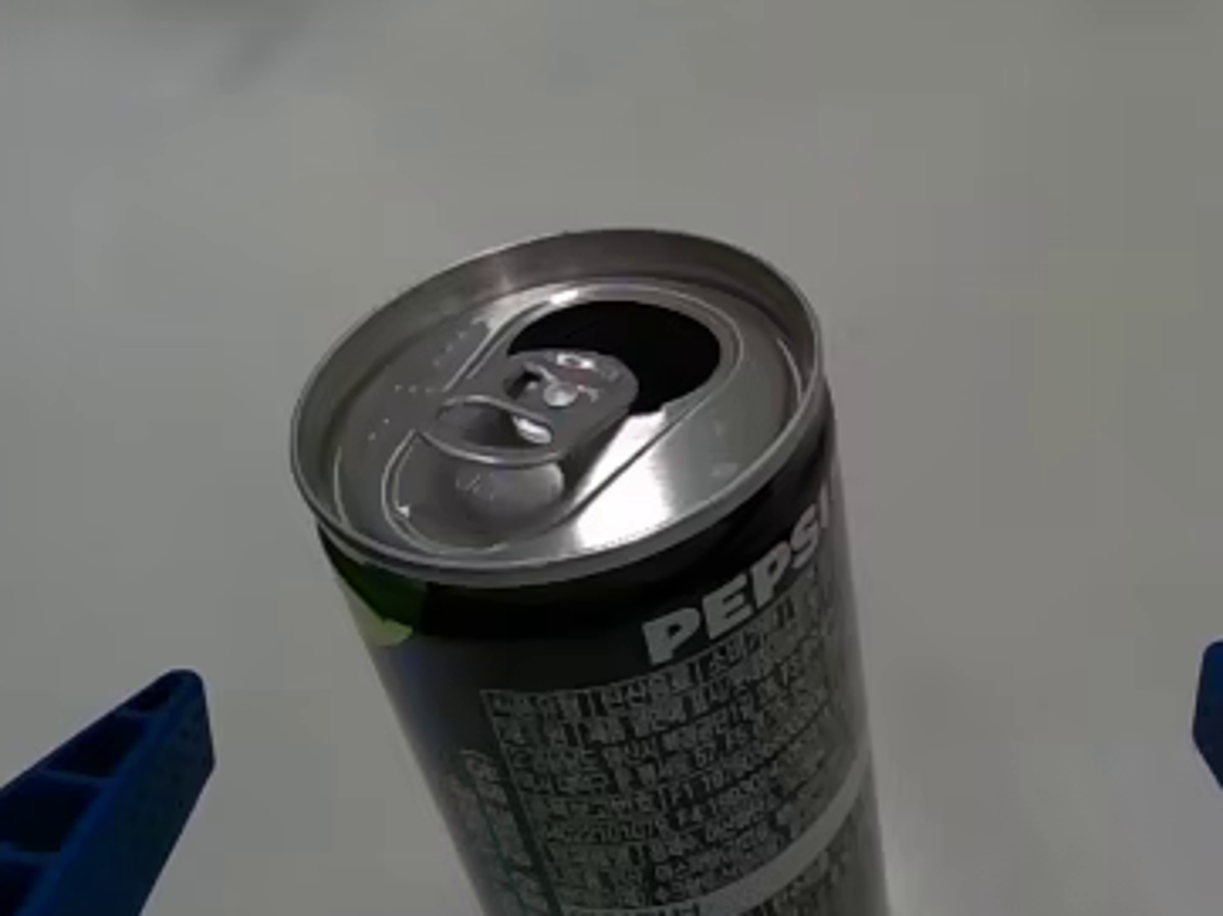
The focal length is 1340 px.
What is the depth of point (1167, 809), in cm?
18.8
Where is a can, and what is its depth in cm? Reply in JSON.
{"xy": [606, 569], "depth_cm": 10.6}
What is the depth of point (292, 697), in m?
0.228
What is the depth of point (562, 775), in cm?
11.8
